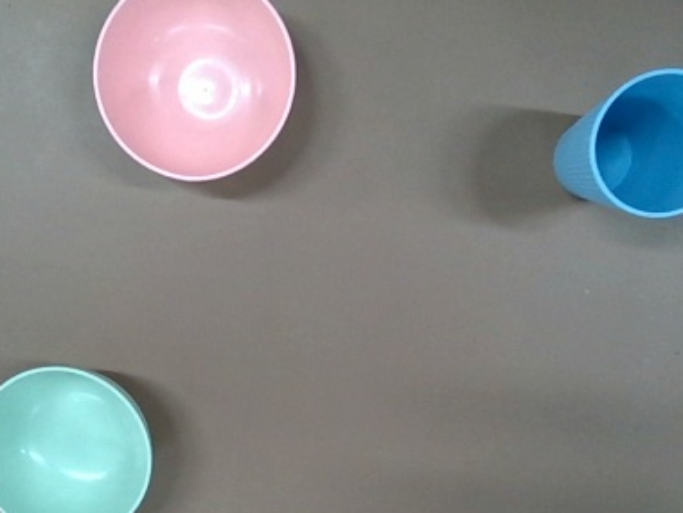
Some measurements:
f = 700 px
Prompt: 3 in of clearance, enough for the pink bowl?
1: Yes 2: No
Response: 2

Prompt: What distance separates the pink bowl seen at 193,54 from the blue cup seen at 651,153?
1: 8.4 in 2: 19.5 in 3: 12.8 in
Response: 3

